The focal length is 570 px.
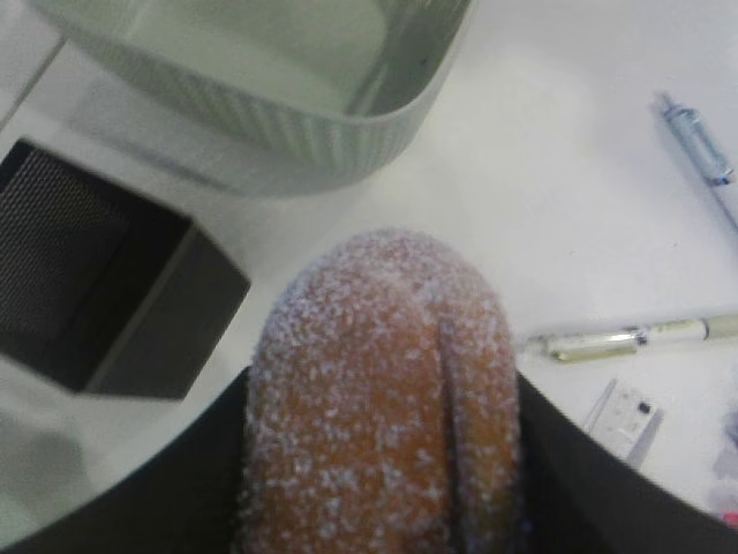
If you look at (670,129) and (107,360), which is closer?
(107,360)

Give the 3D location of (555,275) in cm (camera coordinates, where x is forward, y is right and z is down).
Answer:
(30.6, 10.0, 0.9)

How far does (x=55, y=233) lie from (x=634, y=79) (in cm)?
31.7

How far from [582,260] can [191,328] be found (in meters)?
0.205

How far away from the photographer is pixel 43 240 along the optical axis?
0.216 meters

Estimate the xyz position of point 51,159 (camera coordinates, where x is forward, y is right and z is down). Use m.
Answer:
(0.205, -0.114, -0.035)

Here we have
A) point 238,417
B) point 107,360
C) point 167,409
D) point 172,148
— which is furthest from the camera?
point 172,148

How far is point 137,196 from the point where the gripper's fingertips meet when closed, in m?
0.132

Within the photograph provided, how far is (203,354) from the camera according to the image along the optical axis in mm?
280

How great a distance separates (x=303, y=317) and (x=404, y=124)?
16.5 centimetres

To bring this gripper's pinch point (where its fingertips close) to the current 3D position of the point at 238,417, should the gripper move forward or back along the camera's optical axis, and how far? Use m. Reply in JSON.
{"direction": "back", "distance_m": 0.026}

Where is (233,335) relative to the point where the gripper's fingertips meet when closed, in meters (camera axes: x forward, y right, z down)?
(0.173, -0.073, 0.008)

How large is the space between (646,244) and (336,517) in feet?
0.934

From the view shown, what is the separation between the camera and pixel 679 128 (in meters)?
0.328

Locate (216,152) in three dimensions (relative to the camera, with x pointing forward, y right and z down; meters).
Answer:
(0.318, -0.086, -0.059)

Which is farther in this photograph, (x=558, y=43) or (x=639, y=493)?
(x=558, y=43)

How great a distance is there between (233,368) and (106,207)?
10.9 centimetres

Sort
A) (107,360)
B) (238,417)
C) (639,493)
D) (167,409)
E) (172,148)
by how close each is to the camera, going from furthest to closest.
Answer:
(172,148)
(167,409)
(107,360)
(238,417)
(639,493)

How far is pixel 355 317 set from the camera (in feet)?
0.304

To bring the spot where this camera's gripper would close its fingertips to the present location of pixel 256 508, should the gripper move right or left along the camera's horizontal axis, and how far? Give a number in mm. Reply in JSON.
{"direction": "left", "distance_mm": 19}

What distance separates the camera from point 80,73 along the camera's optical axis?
1.067 feet

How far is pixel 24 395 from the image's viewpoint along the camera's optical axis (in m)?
0.281

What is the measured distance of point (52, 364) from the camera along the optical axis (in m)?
0.198

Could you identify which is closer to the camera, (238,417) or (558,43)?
(238,417)

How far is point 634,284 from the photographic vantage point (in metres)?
0.307

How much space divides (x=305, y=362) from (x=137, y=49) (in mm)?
183

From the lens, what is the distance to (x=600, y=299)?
304 millimetres
